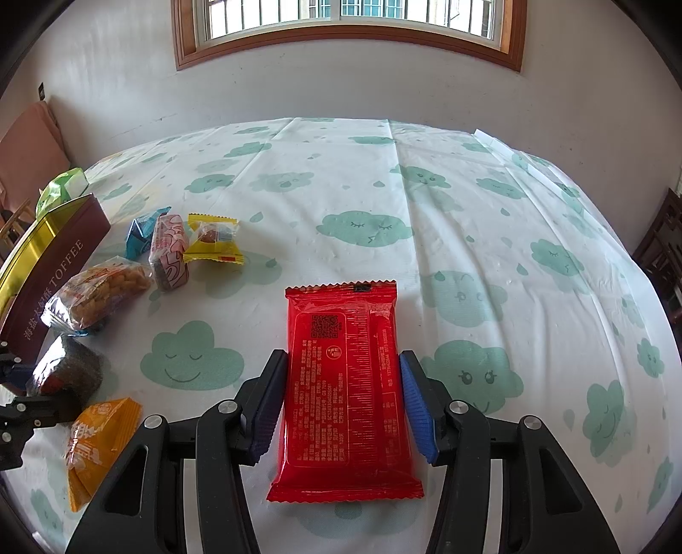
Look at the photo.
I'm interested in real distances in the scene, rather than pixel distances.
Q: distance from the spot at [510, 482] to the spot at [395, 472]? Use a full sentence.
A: In the real scene, the spot at [510, 482] and the spot at [395, 472] are separated by 4.5 cm, point to point.
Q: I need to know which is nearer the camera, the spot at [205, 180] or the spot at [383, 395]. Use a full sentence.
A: Depth-wise, of the spot at [205, 180] and the spot at [383, 395], the nearer is the spot at [383, 395].
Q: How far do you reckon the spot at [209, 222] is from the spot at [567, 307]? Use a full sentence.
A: In the real scene, the spot at [209, 222] and the spot at [567, 307] are separated by 27.8 cm, point to point.
